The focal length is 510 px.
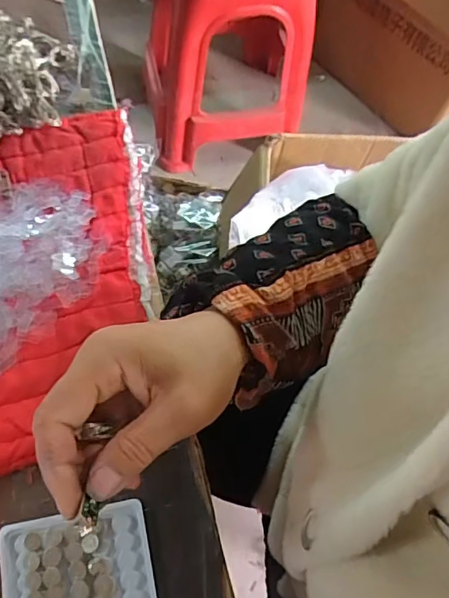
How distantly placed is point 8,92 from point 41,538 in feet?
1.27

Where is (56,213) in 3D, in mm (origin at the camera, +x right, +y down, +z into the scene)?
(-142, -72, 424)

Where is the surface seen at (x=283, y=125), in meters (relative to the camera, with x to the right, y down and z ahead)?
(0.147, -0.449, 1.387)

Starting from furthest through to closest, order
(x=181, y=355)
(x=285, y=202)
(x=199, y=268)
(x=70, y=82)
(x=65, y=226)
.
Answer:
(x=199, y=268) > (x=285, y=202) > (x=70, y=82) > (x=65, y=226) > (x=181, y=355)

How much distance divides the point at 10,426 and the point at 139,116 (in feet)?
4.02

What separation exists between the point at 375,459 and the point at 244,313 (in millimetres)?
104

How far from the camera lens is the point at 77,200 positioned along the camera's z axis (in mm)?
434

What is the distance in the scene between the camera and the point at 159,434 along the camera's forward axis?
0.762ft

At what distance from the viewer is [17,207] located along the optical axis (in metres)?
0.42

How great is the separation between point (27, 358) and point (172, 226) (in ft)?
1.88

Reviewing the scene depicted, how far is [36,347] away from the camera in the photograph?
37.3 centimetres

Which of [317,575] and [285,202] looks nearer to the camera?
[317,575]

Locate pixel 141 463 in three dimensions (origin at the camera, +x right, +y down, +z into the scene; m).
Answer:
(-0.039, 0.077, 0.231)

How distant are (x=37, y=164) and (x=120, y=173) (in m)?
0.07

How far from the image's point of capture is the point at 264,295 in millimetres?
295

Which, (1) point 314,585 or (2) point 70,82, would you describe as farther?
(2) point 70,82

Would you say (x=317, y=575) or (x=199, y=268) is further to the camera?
(x=199, y=268)

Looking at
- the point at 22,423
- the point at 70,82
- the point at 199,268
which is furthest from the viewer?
the point at 199,268

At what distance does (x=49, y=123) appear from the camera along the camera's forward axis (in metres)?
0.47

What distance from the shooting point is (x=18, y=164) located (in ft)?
1.46

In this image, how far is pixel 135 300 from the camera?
1.309ft

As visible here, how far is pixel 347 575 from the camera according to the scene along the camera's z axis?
27.4 centimetres

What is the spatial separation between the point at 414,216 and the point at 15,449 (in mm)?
288
